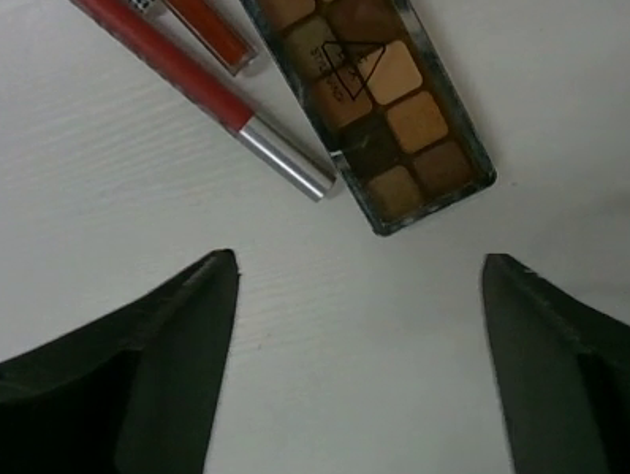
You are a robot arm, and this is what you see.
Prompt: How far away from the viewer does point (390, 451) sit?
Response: Looks like 286 millimeters.

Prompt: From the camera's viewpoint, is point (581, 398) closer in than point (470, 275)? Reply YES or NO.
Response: YES

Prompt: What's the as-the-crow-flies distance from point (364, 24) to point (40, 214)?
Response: About 151 millimeters.

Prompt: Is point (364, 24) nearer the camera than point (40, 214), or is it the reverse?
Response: Point (364, 24) is closest.

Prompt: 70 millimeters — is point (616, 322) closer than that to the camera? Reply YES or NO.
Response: NO

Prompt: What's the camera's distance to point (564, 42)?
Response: The camera is 211 millimeters from point (564, 42).

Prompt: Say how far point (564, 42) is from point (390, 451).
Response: About 189 millimeters apart.

